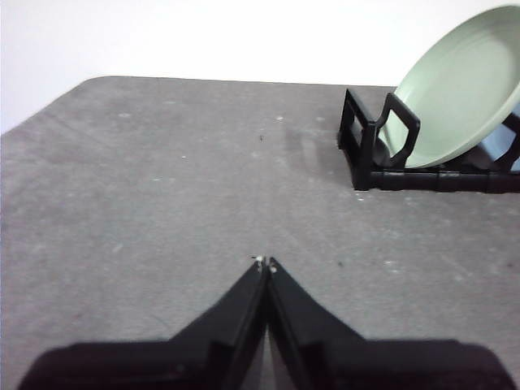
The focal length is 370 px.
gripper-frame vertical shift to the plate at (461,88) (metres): up 0.036
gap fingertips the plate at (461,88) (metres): 0.408
